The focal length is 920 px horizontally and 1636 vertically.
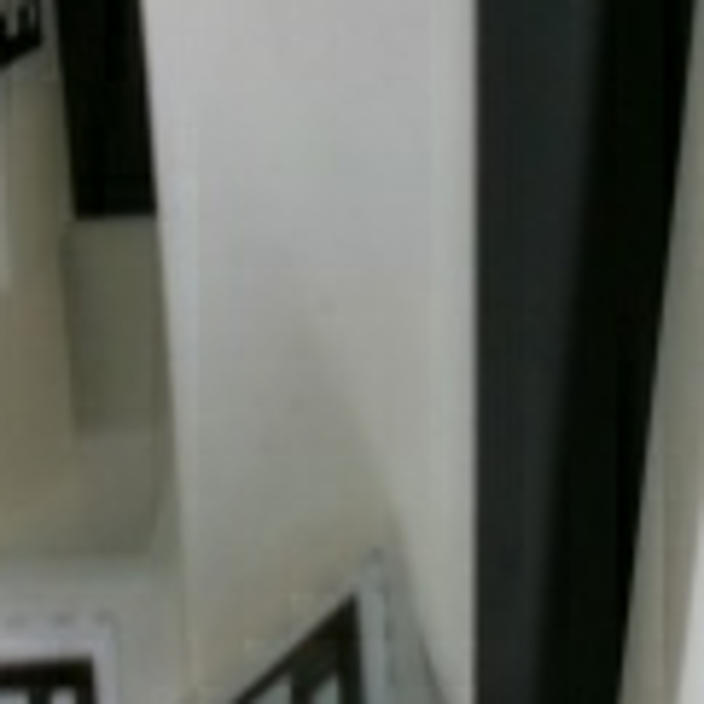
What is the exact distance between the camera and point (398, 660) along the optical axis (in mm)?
74

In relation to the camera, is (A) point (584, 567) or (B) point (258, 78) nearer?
(B) point (258, 78)

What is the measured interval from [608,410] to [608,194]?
2.6cm

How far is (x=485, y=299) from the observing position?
192 millimetres

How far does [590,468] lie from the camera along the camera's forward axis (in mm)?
199

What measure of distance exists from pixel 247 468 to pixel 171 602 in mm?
12

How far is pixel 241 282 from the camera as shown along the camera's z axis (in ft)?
0.295

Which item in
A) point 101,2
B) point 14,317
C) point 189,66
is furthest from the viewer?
point 101,2

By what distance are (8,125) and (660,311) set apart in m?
0.130

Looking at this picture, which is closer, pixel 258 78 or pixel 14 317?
pixel 258 78

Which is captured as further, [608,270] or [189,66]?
[608,270]

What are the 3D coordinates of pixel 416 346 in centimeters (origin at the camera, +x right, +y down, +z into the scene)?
(0.6, 0.0, 9.1)

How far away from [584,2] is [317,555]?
114 millimetres

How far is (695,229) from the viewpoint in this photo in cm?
18.2

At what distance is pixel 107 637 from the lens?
0.096 metres

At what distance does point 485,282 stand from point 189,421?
4.32 inches

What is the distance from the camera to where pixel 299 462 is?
0.093 meters

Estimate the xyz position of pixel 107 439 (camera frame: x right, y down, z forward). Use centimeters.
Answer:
(-5.1, 1.0, 19.2)

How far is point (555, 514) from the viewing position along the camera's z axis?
200 mm

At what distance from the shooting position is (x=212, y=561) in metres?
0.094

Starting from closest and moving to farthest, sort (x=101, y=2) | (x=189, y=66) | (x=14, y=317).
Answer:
1. (x=189, y=66)
2. (x=14, y=317)
3. (x=101, y=2)

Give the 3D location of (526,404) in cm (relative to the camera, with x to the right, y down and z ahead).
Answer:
(3.7, 0.6, 19.6)
